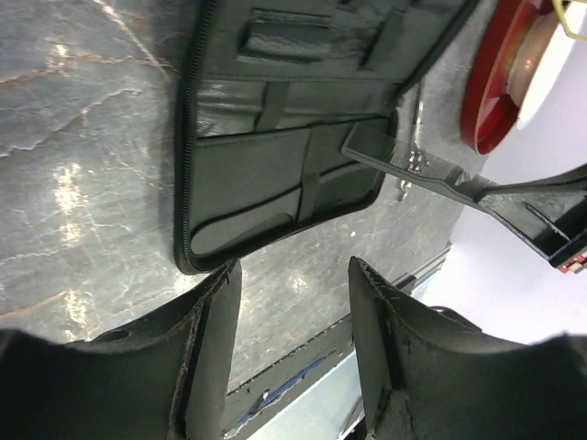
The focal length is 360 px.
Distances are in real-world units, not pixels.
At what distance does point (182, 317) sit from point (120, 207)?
11.3 centimetres

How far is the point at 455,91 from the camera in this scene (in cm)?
42.8

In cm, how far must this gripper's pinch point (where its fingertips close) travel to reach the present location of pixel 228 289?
3.6

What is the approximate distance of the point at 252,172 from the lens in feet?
0.732

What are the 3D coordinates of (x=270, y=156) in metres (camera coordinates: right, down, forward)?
(-0.018, -0.041, 0.228)

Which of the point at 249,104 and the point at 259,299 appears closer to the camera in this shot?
the point at 249,104

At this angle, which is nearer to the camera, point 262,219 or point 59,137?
point 59,137

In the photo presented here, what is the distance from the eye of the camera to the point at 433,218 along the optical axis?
0.623 meters

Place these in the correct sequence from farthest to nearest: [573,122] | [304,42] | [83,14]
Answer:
1. [573,122]
2. [304,42]
3. [83,14]

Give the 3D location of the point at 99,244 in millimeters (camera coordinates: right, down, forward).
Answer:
(-99, 11, 178)

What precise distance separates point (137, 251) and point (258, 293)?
13.3 cm

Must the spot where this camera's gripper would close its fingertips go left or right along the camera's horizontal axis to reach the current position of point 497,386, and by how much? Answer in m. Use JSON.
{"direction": "right", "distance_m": 0.026}

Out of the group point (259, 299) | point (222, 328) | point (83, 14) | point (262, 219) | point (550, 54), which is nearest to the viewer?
point (222, 328)

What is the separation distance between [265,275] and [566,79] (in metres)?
0.686

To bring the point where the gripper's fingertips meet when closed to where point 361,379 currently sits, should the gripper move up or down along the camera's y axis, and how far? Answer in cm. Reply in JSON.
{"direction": "down", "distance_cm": 3.4}

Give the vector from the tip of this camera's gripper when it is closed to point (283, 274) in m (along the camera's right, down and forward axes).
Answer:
(-0.012, 0.030, 0.179)

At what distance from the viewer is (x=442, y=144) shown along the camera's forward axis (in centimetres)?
47.9

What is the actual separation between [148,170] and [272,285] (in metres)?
0.173

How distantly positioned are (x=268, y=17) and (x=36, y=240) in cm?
14.2

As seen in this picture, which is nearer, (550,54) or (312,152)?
(312,152)

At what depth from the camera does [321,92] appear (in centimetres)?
23.1

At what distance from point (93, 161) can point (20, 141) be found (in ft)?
0.090

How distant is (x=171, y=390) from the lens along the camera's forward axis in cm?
6.8

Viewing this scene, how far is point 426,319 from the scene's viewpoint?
3.32 inches

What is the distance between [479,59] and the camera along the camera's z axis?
42.1 centimetres

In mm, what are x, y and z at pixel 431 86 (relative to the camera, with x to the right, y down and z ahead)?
(138, -141, 373)

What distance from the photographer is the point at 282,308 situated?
35.6 cm
